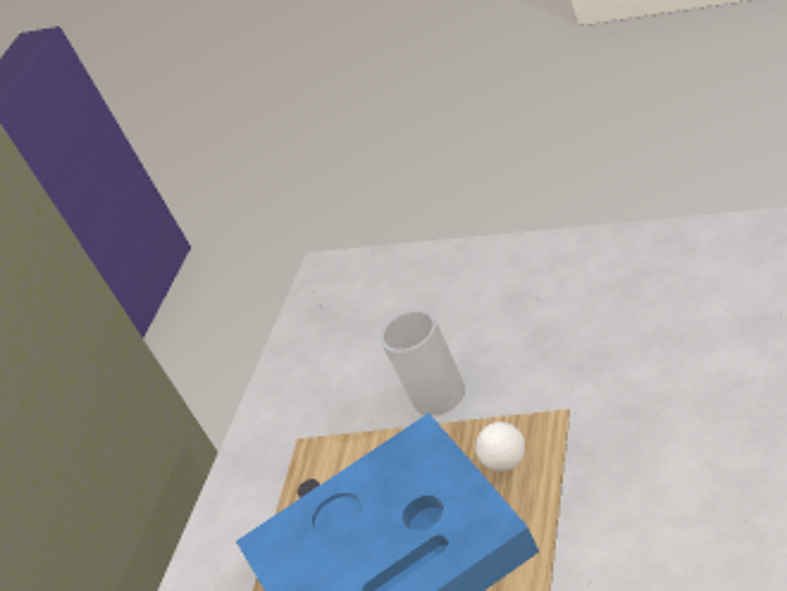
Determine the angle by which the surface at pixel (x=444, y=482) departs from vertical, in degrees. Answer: 90
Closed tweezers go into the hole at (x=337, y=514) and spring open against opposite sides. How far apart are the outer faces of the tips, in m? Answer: 0.045
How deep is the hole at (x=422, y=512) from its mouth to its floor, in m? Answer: 0.016
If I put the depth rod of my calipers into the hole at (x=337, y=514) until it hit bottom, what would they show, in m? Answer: 0.005
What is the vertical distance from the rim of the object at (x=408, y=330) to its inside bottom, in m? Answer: 0.083
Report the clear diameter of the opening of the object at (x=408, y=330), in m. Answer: 0.047
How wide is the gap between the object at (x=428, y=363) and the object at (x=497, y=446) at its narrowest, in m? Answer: 0.075
